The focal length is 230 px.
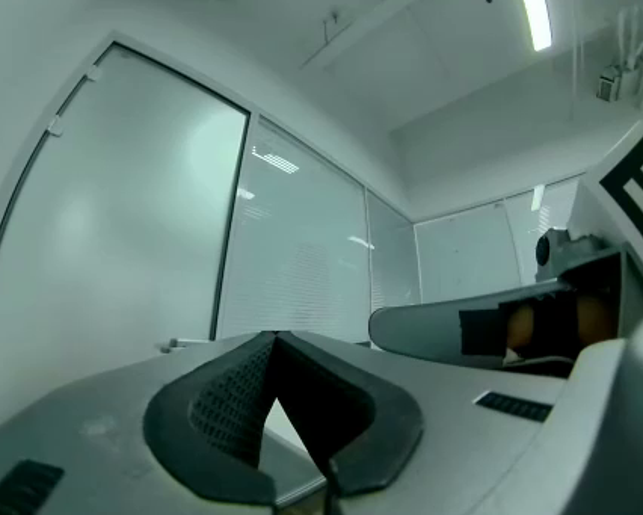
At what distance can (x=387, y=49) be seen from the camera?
1890mm

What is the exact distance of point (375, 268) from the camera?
6.726ft

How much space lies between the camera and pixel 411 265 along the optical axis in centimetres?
276.6

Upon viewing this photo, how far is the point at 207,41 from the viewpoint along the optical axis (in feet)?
3.122

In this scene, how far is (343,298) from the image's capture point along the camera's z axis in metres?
1.656

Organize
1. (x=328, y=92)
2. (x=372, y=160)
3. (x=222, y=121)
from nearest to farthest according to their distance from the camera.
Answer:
(x=222, y=121) → (x=328, y=92) → (x=372, y=160)

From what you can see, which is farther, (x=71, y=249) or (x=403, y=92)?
(x=403, y=92)

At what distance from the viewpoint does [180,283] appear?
0.820m

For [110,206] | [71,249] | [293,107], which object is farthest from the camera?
[293,107]

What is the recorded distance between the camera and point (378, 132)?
2798 millimetres

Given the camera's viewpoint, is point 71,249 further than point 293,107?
No

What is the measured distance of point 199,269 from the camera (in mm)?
892

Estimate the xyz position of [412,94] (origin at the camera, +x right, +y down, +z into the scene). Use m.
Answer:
(1.313, -2.077, 2.555)

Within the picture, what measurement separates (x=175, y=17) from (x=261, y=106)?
874 millimetres

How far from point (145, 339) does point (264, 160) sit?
3.619 feet

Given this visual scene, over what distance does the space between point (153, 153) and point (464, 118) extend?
12.027 feet

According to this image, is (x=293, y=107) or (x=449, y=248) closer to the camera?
(x=293, y=107)

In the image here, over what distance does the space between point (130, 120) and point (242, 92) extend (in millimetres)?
746

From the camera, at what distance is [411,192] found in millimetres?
3140

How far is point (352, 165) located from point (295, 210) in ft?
3.222

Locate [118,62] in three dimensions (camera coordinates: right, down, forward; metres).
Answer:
(-0.941, -0.926, 0.569)

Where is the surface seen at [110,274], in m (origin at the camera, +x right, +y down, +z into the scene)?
(-0.741, 0.091, 0.611)

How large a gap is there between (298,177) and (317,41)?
5.553 ft
